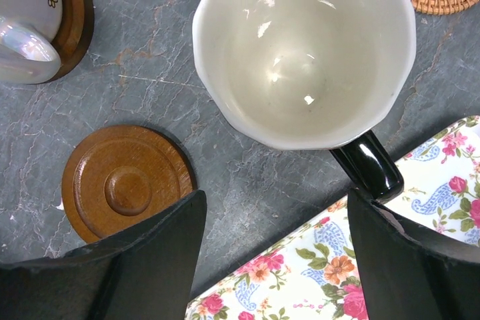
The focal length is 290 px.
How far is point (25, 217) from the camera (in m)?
0.247
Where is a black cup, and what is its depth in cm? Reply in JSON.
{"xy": [305, 67], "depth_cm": 21.1}
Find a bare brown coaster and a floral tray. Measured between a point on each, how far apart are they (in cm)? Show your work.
Bare brown coaster: pixel (125, 183), depth ≈ 23.5 cm
Floral tray: pixel (459, 200), depth ≈ 22.4 cm
Gap in the image plane ≈ 26.7 cm
Depth gap = 23.5 - 22.4 = 1.1 cm
Distance = sqrt(gap in the image plane^2 + depth gap^2) = sqrt(26.7^2 + 1.1^2) = 26.7 cm
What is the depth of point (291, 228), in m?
0.236
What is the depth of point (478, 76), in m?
0.220
